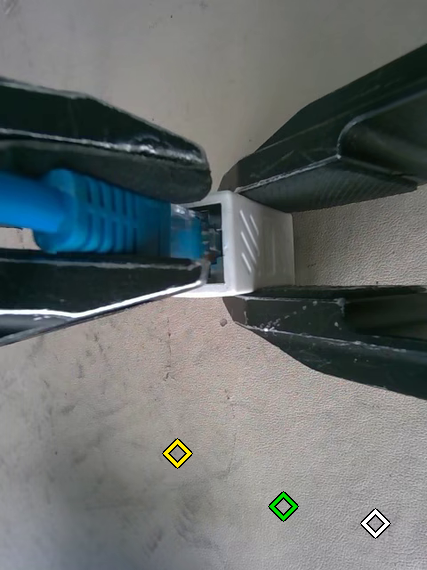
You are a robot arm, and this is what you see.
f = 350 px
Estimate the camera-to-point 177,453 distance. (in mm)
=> about 117 millimetres
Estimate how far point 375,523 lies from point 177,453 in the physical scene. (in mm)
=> about 61 millimetres
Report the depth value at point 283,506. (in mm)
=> about 101 millimetres
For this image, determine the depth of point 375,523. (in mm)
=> about 90 millimetres
